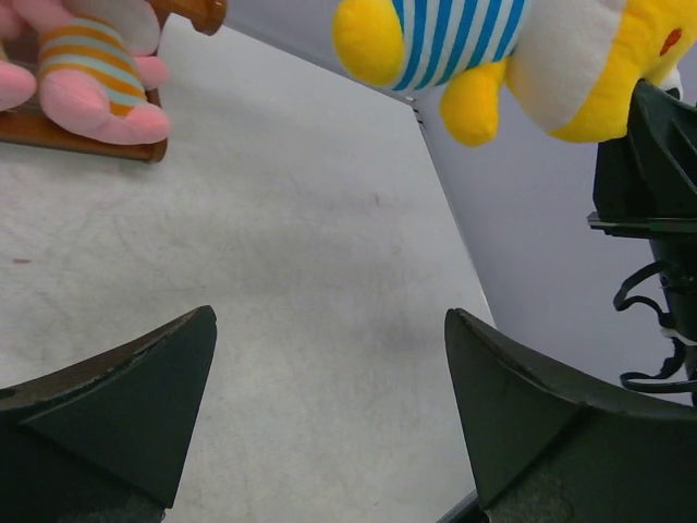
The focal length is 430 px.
In this photo, with respect to the pink toy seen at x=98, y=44, does the blue-striped shirt seen at x=451, y=35 appear left or right? Answer: right
to bring the pink toy to the blue-striped shirt seen at x=451, y=35, closer to camera or farther from camera? Answer: closer
